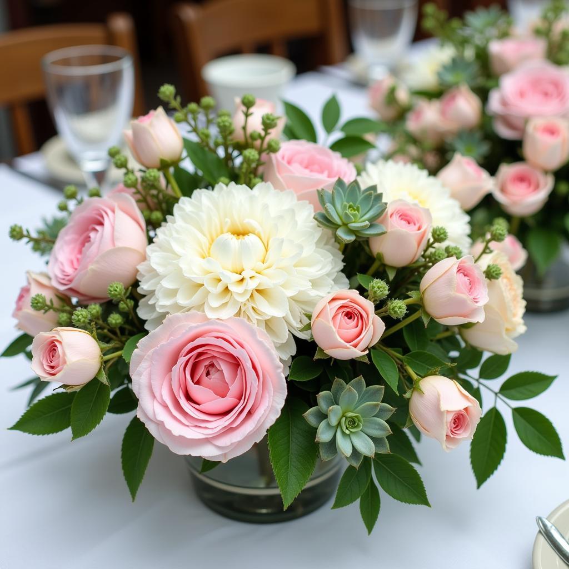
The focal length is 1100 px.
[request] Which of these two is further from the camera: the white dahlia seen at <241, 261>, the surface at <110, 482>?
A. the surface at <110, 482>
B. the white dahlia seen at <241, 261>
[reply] A.
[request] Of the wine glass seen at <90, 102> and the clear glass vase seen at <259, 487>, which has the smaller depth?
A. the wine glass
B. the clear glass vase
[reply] B.
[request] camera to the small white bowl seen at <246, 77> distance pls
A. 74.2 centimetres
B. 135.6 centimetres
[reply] B.
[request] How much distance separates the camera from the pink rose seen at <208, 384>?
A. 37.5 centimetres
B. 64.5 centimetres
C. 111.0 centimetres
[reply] B.
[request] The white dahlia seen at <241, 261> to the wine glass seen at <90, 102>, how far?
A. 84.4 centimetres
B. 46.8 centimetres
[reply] B.
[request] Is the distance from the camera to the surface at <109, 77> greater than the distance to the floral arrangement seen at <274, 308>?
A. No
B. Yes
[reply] B.
